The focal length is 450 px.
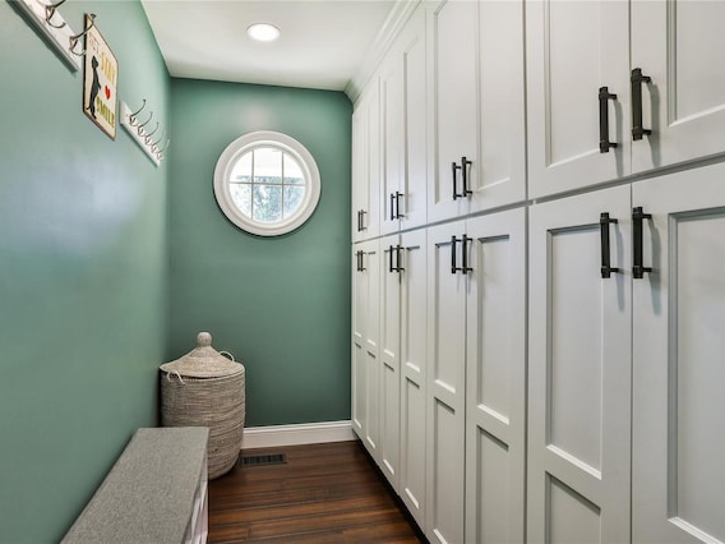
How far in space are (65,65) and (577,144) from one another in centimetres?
132

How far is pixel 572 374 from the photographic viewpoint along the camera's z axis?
1078 mm

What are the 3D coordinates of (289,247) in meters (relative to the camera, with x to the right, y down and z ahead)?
(-0.53, -0.18, 3.22)

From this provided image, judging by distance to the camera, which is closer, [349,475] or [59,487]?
[59,487]

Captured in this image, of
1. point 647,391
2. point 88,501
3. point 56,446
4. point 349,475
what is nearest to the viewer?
point 647,391

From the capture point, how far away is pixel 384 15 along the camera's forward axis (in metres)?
2.27

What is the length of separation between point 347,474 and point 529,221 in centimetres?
207

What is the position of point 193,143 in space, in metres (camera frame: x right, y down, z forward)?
(-1.16, -0.88, 3.06)

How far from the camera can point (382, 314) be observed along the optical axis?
2.54 metres

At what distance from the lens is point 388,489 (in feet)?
8.18

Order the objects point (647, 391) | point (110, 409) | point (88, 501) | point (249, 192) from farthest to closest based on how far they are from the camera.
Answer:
1. point (249, 192)
2. point (110, 409)
3. point (88, 501)
4. point (647, 391)

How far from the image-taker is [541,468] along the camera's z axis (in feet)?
3.85

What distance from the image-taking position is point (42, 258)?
1051 mm

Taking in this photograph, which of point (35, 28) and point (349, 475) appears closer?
point (35, 28)

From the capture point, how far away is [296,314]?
3.24 meters

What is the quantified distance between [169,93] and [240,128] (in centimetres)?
49

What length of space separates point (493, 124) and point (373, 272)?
1472mm

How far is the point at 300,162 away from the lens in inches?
128

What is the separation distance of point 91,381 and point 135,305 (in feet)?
2.18

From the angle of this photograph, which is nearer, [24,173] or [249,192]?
[24,173]

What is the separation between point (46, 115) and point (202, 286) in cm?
207

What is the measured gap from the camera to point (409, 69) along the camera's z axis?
211 centimetres

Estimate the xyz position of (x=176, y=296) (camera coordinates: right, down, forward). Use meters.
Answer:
(-1.26, 0.17, 3.02)
